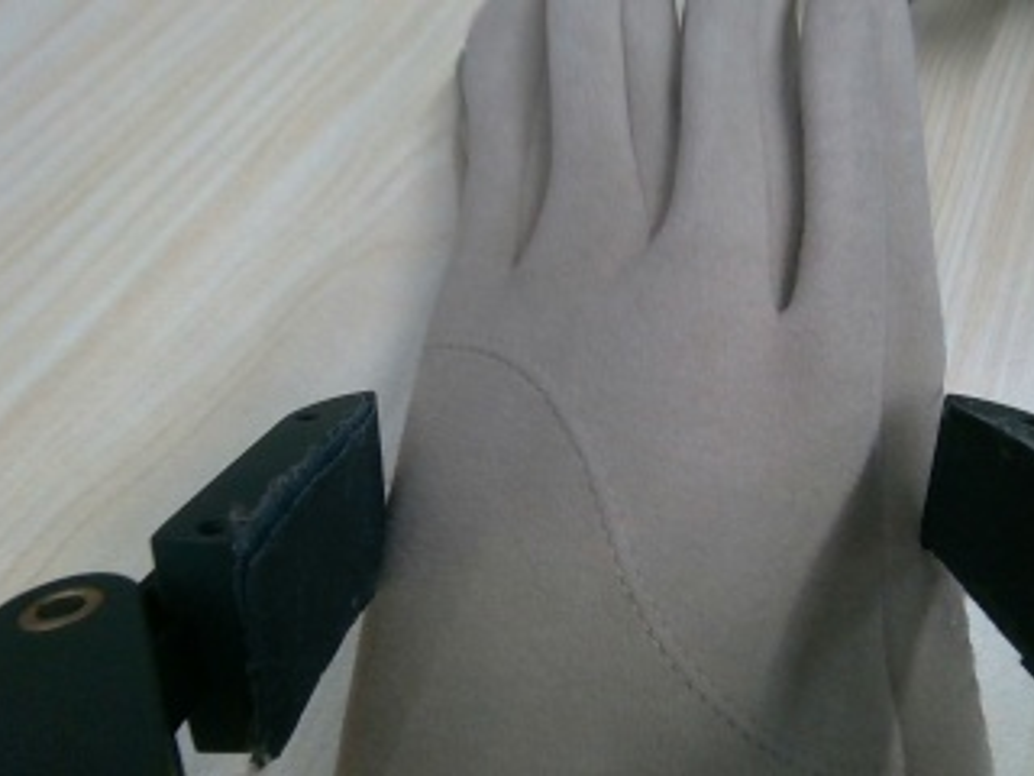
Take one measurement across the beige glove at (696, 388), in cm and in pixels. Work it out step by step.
Real size ≈ 9.2 cm
Edge pixels: (418, 388), (938, 388)
Size in the image = 938 − 418 = 520 px
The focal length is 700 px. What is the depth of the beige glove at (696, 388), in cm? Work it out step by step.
Depth = focal length × real size / size in the image = 700 × 9.2 / 520 = 12.4 cm
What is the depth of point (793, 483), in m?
0.106
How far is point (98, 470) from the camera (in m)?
0.126
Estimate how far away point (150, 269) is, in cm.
14.3
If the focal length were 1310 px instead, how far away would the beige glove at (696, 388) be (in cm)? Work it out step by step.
Depth = focal length × real size / size in the image = 1310 × 9.2 / 520 = 23.2 cm
